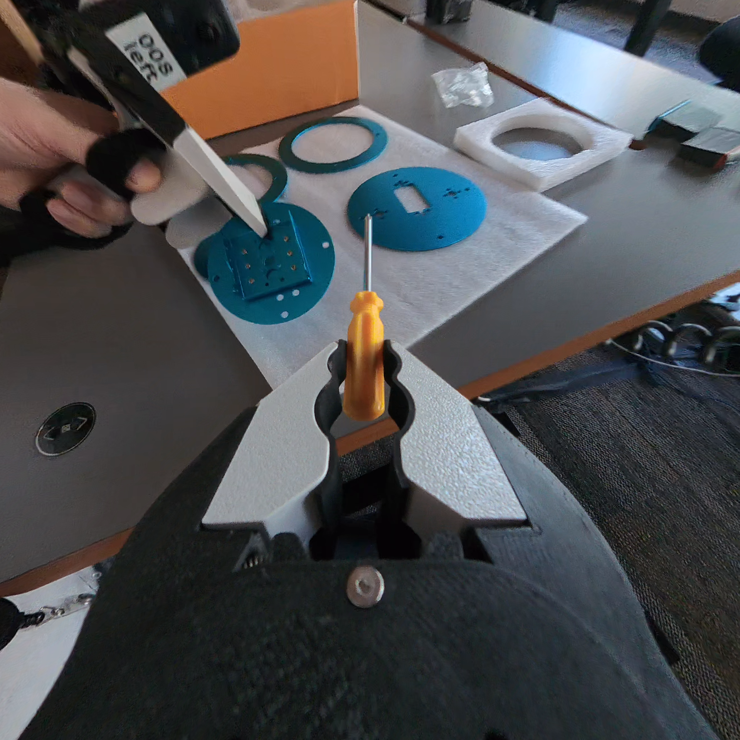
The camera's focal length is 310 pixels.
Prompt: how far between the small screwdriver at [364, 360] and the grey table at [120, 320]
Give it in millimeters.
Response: roughly 211 millimeters

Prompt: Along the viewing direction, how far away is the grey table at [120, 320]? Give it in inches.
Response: That's 9.2 inches.

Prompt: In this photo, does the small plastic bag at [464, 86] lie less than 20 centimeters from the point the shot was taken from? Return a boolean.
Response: false

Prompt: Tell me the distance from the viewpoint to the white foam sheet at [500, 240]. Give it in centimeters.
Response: Around 24.6 centimeters.

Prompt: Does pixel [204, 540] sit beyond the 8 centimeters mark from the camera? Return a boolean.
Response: false

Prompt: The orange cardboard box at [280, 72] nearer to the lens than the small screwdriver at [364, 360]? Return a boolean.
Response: false

